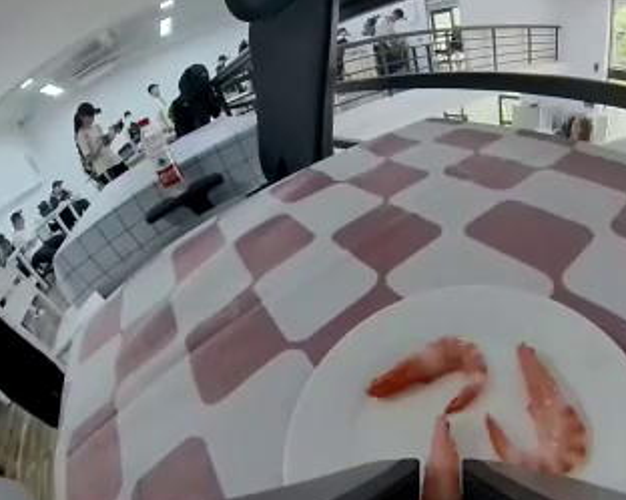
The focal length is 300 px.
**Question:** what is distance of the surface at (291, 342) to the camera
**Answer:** 182 mm or so.

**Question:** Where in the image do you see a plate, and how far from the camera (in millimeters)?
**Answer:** (622, 372), 67 mm

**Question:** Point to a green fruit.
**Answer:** I can't find the green fruit in this picture.

